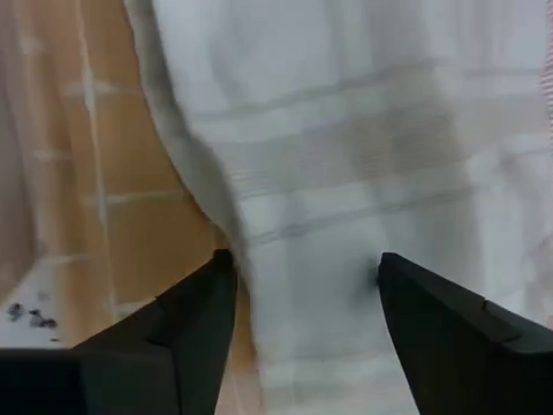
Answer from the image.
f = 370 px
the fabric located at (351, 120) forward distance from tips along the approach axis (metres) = 0.016
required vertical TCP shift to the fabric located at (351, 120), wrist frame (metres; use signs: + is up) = 0.041
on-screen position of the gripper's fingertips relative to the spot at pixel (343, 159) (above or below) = below
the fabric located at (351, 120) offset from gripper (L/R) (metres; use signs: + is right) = 0.009
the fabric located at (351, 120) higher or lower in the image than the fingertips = higher
